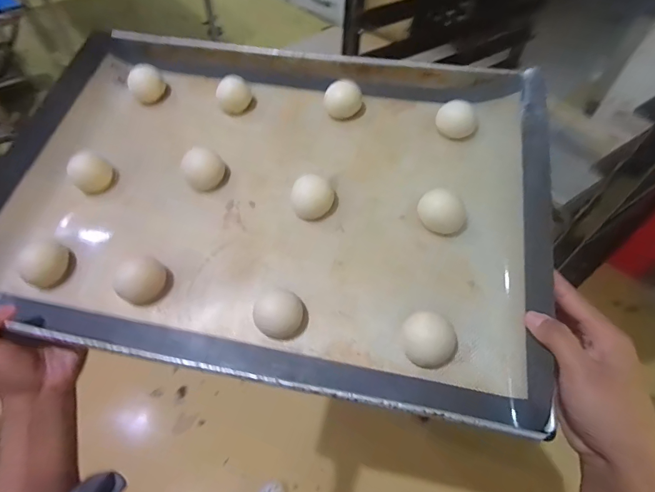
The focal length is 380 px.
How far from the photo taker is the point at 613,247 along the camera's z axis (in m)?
1.289

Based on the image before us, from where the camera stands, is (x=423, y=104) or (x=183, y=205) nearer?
(x=183, y=205)

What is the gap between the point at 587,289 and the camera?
1.915m

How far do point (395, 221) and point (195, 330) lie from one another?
0.217 m

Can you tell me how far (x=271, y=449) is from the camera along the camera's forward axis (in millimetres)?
1342

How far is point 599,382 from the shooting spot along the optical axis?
26.2 cm

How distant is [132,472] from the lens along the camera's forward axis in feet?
4.300

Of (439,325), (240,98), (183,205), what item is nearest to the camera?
(439,325)

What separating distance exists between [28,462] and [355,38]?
83.4 centimetres

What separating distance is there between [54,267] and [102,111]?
212 millimetres

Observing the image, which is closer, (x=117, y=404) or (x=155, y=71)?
(x=155, y=71)

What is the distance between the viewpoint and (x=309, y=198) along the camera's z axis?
383 millimetres

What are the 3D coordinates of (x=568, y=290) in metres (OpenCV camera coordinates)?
(0.194, 0.035, 0.315)

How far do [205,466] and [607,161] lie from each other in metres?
1.441

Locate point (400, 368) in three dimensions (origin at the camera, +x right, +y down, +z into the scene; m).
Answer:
(0.060, 0.101, 0.320)

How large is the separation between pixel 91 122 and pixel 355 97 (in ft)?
1.030

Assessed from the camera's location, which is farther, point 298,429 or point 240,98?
point 298,429

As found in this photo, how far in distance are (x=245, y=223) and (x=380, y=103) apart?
0.724ft

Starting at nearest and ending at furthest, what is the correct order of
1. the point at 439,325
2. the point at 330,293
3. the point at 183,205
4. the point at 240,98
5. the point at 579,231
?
1. the point at 439,325
2. the point at 330,293
3. the point at 183,205
4. the point at 240,98
5. the point at 579,231

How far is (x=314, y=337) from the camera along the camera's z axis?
0.334m

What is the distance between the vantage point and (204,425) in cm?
139.2

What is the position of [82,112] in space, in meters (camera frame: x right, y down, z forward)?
(-0.291, -0.158, 0.446)

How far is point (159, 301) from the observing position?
35.0 cm
